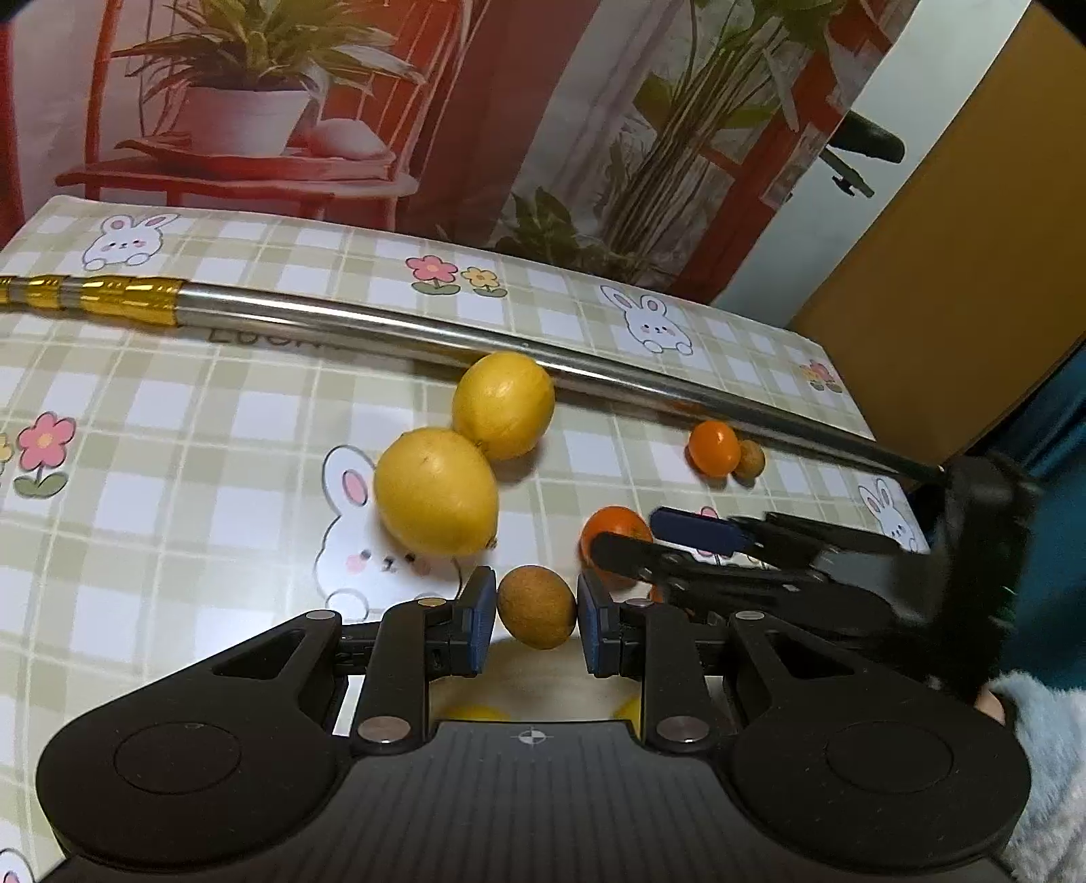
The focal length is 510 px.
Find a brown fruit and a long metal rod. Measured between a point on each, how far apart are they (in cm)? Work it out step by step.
Brown fruit: at (537, 608), depth ~ 14.6 cm
Long metal rod: at (160, 301), depth ~ 23.4 cm
Difference across the image ~ 26.6 cm
Depth difference = 23.4 - 14.6 = 8.8 cm
Total distance = sqrt(difference across the image**2 + depth difference**2) = sqrt(26.6**2 + 8.8**2) = 28.0 cm
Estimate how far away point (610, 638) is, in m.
0.105
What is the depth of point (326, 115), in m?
0.421
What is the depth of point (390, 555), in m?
0.237
